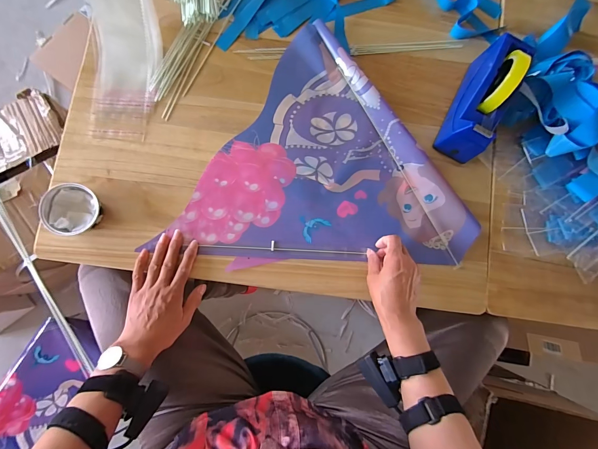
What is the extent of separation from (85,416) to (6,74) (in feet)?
4.266

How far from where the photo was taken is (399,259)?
466 millimetres

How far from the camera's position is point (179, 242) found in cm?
51.0

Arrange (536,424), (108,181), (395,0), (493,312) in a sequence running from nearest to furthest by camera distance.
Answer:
1. (108,181)
2. (493,312)
3. (395,0)
4. (536,424)

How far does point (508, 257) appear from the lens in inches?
23.17

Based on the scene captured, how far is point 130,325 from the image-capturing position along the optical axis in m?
0.461

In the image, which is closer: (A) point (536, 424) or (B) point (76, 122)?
(B) point (76, 122)

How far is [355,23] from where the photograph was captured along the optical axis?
61.2 centimetres

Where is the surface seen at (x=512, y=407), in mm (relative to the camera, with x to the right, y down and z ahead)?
(599, 512, 861)

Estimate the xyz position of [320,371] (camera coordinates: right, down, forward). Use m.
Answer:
(0.043, 0.296, 0.616)

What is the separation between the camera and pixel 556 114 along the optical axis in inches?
21.73

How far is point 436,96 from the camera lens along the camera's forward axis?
0.618 metres

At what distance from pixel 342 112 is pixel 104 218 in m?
0.460

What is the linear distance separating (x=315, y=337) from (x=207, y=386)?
0.601 metres

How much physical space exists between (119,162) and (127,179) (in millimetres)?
34

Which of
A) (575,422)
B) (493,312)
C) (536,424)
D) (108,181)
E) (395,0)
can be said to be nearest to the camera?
(108,181)

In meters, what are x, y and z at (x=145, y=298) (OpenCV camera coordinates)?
(-0.240, 0.115, 0.478)

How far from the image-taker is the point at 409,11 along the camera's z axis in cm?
63.1

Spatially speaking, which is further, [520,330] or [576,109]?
[520,330]

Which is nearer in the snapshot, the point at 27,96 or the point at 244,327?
the point at 27,96

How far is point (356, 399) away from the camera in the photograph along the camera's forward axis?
0.529 meters

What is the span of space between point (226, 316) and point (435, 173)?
78.9cm

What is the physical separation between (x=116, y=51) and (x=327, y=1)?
1.312 ft
